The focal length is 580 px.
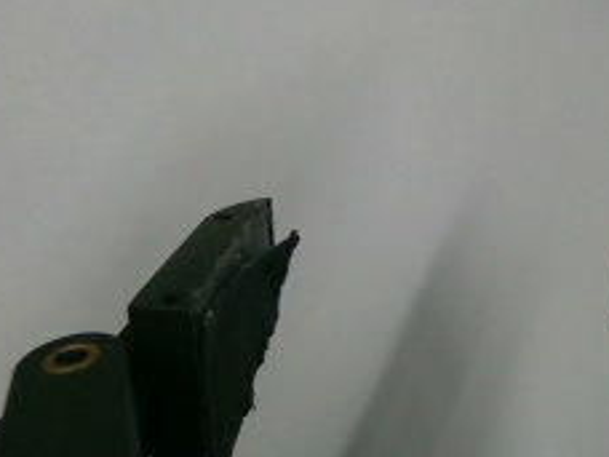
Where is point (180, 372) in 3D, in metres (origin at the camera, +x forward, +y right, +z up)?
(0.072, -0.014, -0.017)

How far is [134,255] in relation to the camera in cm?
17.7

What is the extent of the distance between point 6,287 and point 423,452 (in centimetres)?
12.2

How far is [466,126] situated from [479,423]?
0.311 ft

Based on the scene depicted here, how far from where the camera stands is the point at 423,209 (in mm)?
177

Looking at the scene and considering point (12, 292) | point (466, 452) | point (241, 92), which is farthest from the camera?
point (241, 92)

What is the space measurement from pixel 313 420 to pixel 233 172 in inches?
3.10

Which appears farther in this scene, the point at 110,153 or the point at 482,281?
the point at 110,153

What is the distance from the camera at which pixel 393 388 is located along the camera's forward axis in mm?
156

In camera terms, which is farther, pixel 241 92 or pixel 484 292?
pixel 241 92

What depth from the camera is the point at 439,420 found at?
15.1cm

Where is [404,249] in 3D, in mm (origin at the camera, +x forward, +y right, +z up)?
(172, 30, -6)

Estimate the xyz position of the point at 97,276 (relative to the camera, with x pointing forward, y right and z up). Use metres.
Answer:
(0.175, -0.057, -0.013)

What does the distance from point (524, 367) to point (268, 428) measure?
71mm

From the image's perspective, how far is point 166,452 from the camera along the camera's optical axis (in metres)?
0.075

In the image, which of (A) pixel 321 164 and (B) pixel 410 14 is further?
(B) pixel 410 14

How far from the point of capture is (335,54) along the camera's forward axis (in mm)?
204

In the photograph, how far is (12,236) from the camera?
0.182 meters

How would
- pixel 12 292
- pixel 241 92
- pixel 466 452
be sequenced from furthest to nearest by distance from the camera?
pixel 241 92 → pixel 12 292 → pixel 466 452

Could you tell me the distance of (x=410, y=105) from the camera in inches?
7.62

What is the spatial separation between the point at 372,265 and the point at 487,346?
40 mm

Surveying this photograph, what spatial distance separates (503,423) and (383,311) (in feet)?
0.145

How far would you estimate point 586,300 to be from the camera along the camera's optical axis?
162 mm
